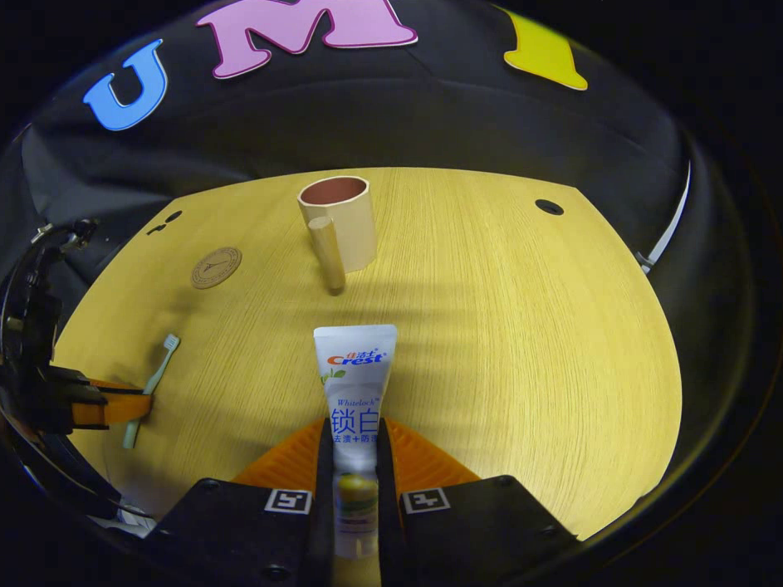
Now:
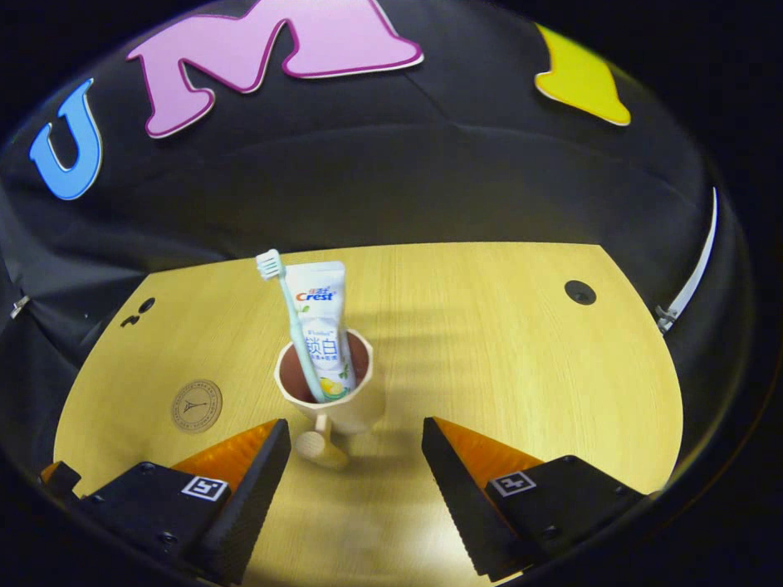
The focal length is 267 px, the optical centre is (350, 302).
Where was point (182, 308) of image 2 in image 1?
[208, 213]
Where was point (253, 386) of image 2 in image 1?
[269, 248]
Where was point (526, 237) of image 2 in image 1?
[502, 170]
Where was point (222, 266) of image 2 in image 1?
[246, 184]
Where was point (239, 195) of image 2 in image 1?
[274, 122]
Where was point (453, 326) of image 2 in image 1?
[432, 212]
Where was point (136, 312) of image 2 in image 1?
[163, 222]
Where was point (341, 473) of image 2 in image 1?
[336, 297]
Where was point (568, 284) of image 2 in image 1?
[538, 201]
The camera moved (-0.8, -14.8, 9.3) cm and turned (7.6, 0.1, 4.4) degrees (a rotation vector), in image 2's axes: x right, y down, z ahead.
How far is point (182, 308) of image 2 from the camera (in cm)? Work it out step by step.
Same point in image 1: (208, 213)
Lens distortion: too large to triangulate
Depth by eye: about 45.8 cm
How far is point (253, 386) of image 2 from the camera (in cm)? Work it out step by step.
Same point in image 1: (269, 248)
Lens distortion: too large to triangulate
Depth by eye: about 29.7 cm
